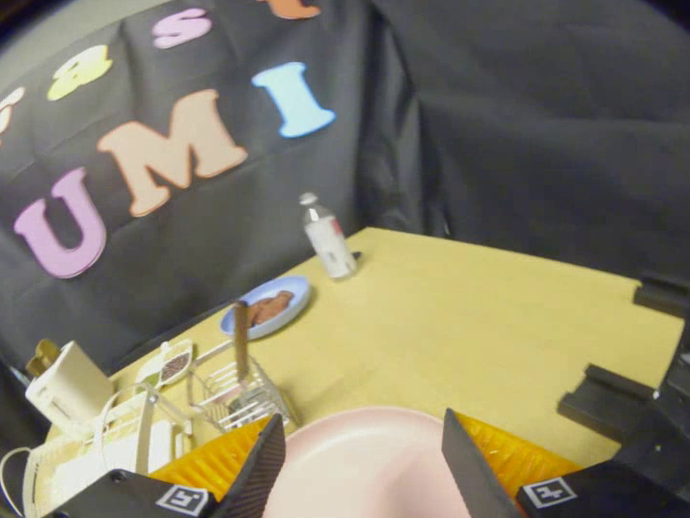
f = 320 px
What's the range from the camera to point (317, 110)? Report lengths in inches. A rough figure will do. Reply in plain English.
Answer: I'd estimate 34 in.
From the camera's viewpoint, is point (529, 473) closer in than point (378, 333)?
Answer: yes
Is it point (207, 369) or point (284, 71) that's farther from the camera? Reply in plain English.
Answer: Point (284, 71) is the more distant one.
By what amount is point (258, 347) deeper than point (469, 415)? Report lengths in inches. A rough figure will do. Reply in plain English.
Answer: 10 in more distance.
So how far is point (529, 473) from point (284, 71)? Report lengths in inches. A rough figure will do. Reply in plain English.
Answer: That's roughly 43 in.
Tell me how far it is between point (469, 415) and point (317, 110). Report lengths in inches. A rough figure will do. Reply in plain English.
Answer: That's roughly 37 in.
